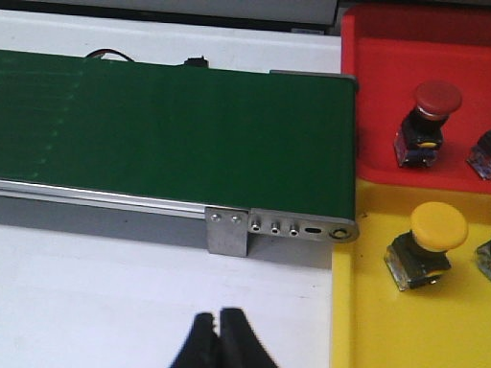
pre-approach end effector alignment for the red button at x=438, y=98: right 18 centimetres / up 3 centimetres
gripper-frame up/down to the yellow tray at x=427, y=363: down 15 centimetres
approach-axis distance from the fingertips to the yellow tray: 19 centimetres
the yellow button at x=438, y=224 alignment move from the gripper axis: right 15 centimetres / down 5 centimetres
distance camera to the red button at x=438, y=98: 39 centimetres
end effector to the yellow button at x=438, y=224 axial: 20 centimetres
